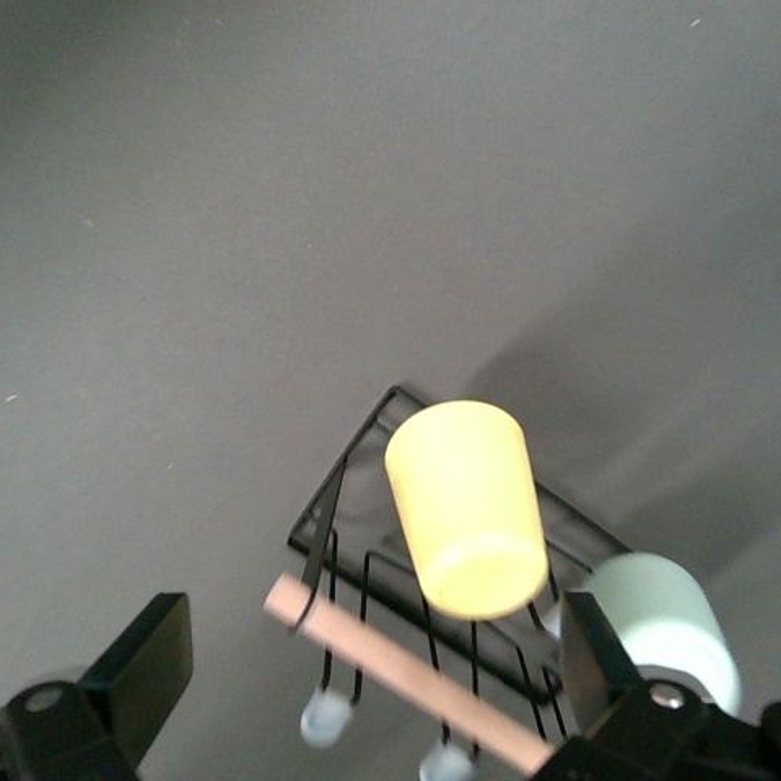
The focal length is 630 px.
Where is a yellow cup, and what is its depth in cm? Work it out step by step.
Position in the image: (469, 510)
Edge pixels: (443, 404), (496, 617)
Apparent size = sqrt((496 - 443)^2 + (617 - 404)^2) = 219 px
Physical size: about 10.2 cm
Distance from the camera = focal length * physical size / apparent size = 630 * 10.2 / 219 = 29.3 cm
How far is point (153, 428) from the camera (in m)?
0.421
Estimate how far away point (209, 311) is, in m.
0.403
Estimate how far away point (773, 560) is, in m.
0.445
